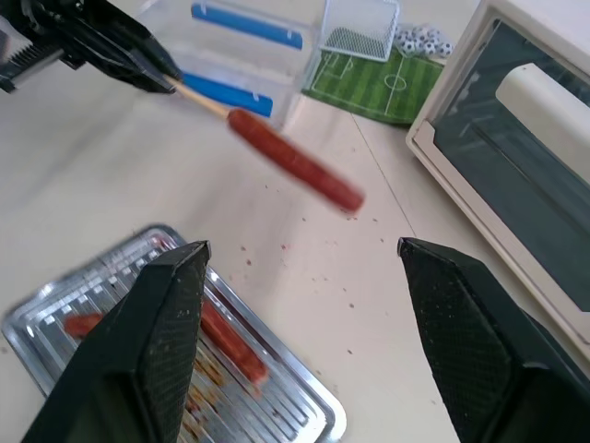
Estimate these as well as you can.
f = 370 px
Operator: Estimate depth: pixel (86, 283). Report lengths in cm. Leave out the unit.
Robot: 27.2
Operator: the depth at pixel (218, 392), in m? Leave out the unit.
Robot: 0.249
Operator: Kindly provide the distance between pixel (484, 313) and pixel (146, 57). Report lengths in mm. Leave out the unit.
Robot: 240
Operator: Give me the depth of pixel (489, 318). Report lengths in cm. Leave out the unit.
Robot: 6.2
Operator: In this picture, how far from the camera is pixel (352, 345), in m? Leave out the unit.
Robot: 0.287
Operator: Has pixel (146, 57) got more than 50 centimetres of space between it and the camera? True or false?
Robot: False
